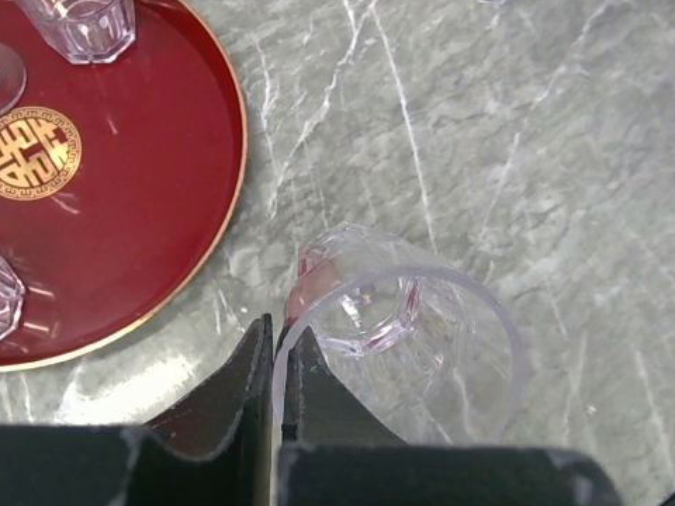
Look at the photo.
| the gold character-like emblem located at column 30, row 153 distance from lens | 37.0 cm |
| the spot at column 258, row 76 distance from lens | 41.3 cm |
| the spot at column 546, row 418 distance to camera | 37.3 cm |
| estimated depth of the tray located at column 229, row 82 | 38.5 cm |
